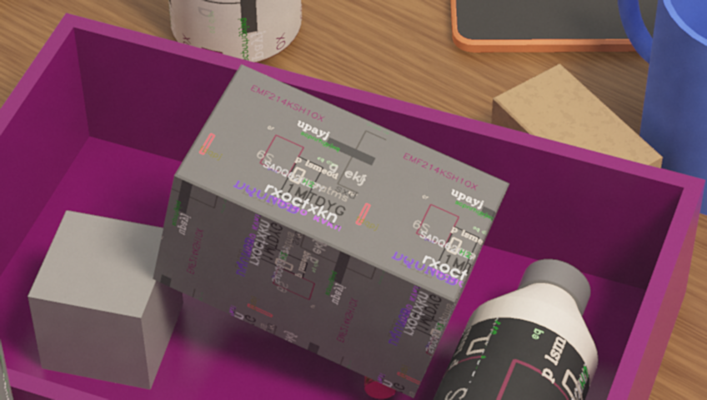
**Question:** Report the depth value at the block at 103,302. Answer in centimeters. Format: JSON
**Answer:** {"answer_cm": 87.2}

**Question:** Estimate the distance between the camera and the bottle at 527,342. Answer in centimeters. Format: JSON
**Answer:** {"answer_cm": 84.2}

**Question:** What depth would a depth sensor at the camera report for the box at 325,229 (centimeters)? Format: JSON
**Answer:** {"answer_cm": 81.8}

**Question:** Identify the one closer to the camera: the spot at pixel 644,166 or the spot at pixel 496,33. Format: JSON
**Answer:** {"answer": "spot at pixel 644,166"}

